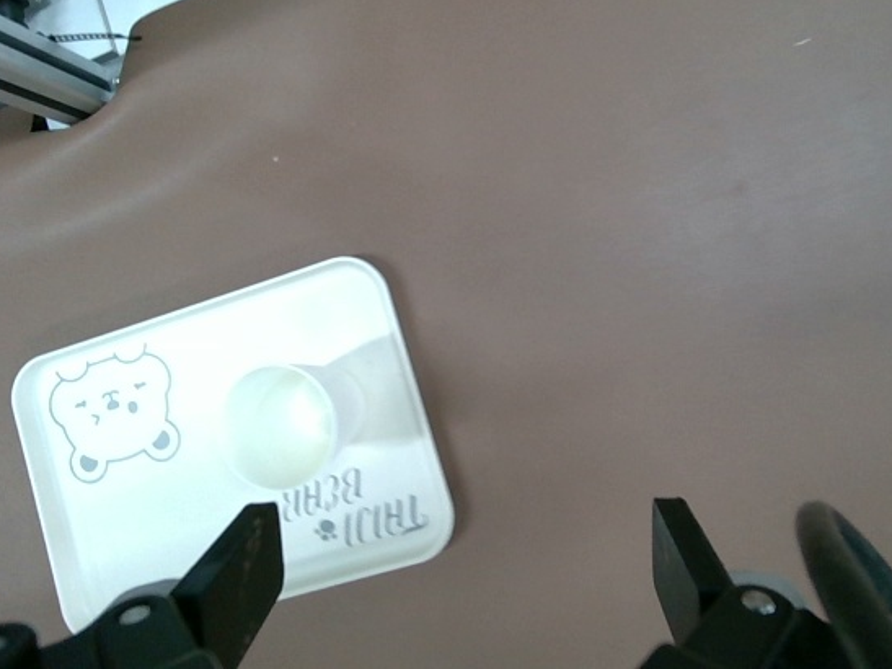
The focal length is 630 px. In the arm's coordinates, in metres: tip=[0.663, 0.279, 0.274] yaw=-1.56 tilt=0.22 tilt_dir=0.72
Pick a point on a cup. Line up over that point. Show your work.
Cup: at (292, 415)
Going straight down, the gripper lands at: (547, 386)
Offset right in the picture ≈ -0.185 m
Offset up in the picture ≈ -0.022 m
Picture right, in the arm's axes = (cos(yaw), sin(yaw)) = (cos(-1.56), sin(-1.56)) = (0.011, -1.000)
Picture up, in the arm's axes = (-sin(yaw), cos(yaw)) = (1.000, 0.011)
Move = offset right × picture right + offset up × picture up = -0.185 × (0.011, -1.000) + (-0.022) × (1.000, 0.011) = (-0.024, 0.185) m
Target = tip + move = (0.663, 0.279) + (-0.024, 0.185) = (0.639, 0.464) m
Length of the move = √((-0.024)² + 0.185²) = 0.187 m
Lined up to begin with (within 0.02 m)? 0.187 ≥ 0.02, so no
